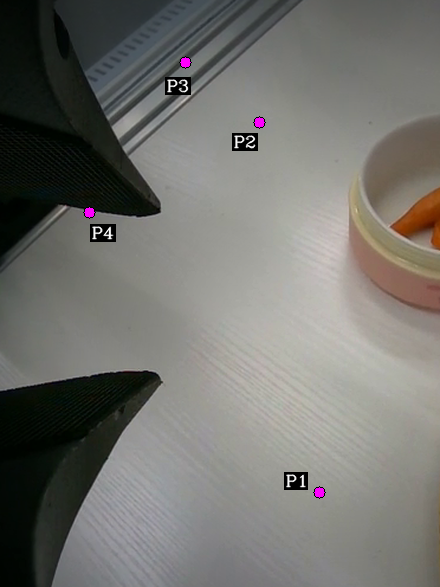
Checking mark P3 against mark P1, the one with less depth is mark P1.
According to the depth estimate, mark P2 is 395 millimetres from the camera.
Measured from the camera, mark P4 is 379 millimetres away.
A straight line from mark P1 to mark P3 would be 405 millimetres long.
